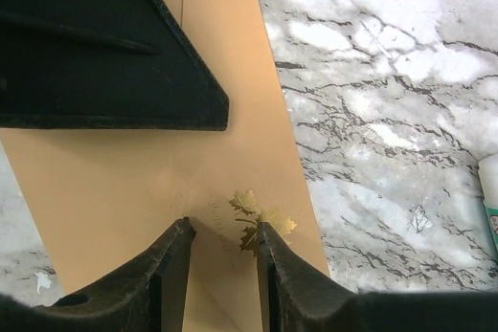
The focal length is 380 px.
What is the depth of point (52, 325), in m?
0.043
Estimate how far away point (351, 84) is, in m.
0.145
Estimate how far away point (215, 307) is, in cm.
16.0
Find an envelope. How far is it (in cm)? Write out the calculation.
Pixel: (103, 191)
Edges: (36, 223), (297, 154)
Apparent size = √((297 - 36)² + (223 - 154)²) = 270 px
Physical size ≈ 11.0 cm
Distance from the camera = focal length × physical size / apparent size = 380 × 11.0 / 270 = 15.5 cm
